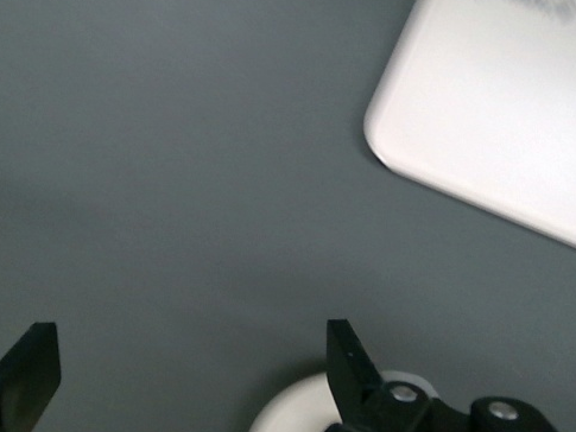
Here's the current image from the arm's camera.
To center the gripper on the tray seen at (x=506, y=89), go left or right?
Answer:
Right, as far as I can tell.
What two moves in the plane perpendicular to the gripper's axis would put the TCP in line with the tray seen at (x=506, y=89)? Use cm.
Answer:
You'd move 24.7 cm right and 11.6 cm up.
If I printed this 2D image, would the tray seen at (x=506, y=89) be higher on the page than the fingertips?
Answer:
Yes.
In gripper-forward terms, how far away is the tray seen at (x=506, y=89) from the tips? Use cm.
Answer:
Looks like 22.9 cm.
